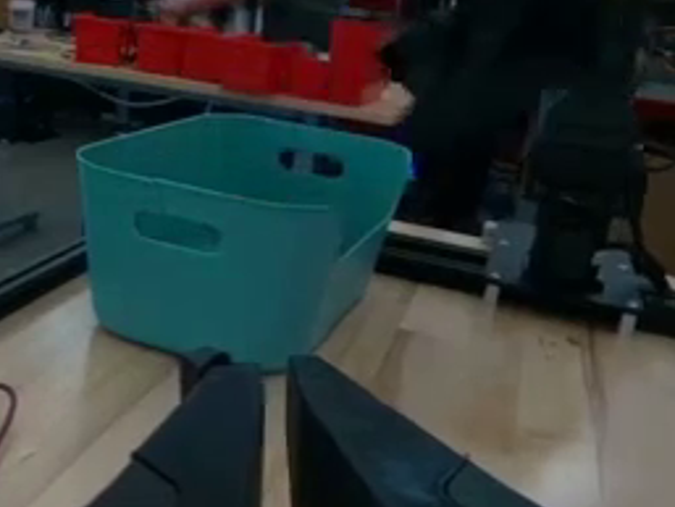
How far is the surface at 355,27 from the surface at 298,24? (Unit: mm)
About 1389 mm apart.
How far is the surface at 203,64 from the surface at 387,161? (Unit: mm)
About 1638 mm apart.
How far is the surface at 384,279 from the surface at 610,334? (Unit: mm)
About 188 mm apart.
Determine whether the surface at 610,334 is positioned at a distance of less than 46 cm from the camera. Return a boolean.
False
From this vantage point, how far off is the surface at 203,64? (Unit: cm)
Close to 225.8 cm.
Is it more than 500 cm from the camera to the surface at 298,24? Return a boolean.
False
